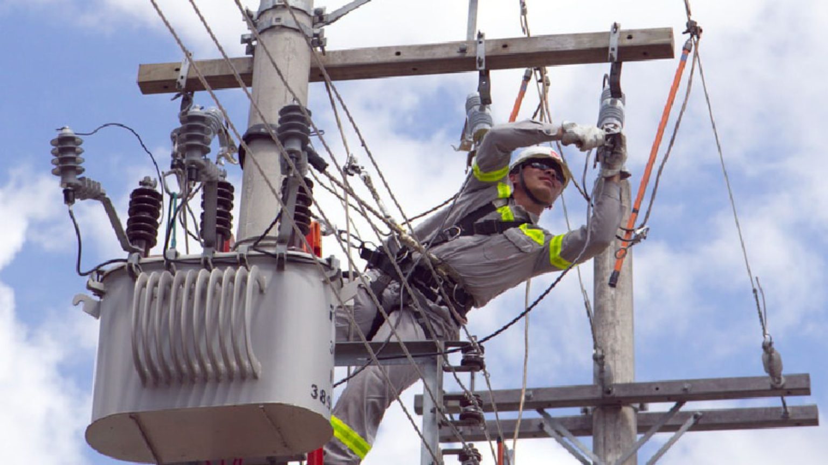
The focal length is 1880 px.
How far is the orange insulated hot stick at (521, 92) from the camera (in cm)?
1222.7
